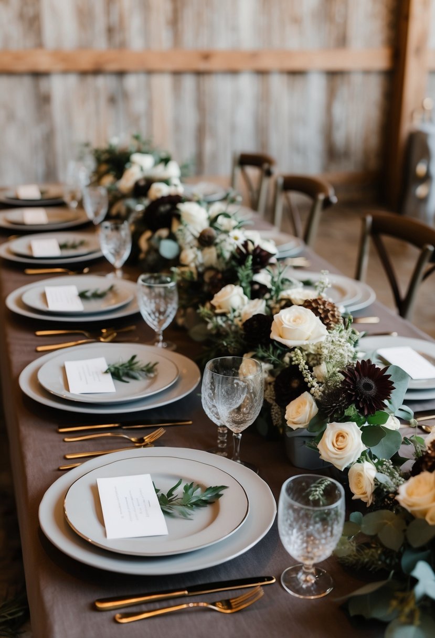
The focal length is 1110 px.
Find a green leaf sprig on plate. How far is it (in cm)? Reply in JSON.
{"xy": [187, 498], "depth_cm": 147.9}
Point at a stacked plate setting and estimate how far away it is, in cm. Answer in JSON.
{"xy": [182, 537], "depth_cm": 141.6}
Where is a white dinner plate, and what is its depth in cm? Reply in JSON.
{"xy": [173, 562], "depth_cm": 137.3}
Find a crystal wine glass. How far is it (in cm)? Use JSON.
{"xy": [310, 531], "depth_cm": 129.4}
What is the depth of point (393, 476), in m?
1.460
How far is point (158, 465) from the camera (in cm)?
157.3
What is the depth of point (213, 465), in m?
1.574
